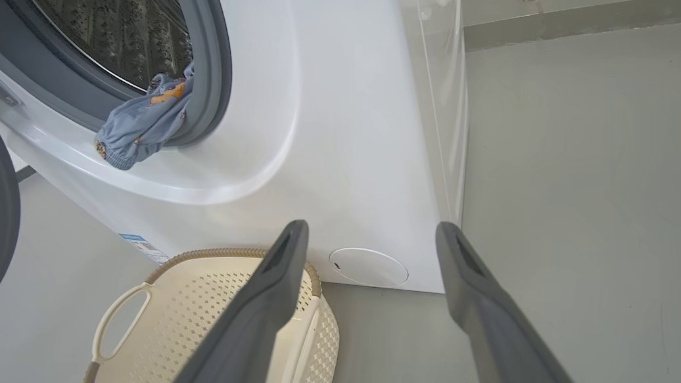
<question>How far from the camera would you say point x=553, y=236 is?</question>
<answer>Looking through the camera, point x=553, y=236 is about 43.2 cm away.</answer>
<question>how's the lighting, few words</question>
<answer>bright and fairly even</answer>
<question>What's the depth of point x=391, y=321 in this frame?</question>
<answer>Seen from the camera, point x=391, y=321 lies at a depth of 44.1 cm.</answer>
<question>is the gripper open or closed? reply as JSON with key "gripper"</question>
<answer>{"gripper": "open"}</answer>
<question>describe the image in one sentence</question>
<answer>A dark two-fingered gripper points toward a white front-loading washing machine with a blue cloth hanging out of its open drum and a cream perforated basket on the grey floor in front.</answer>
